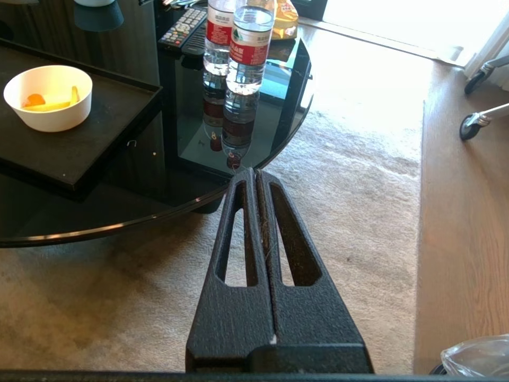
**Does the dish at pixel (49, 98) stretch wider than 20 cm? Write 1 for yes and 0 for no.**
0

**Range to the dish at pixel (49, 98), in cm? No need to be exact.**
It's 54 cm away.

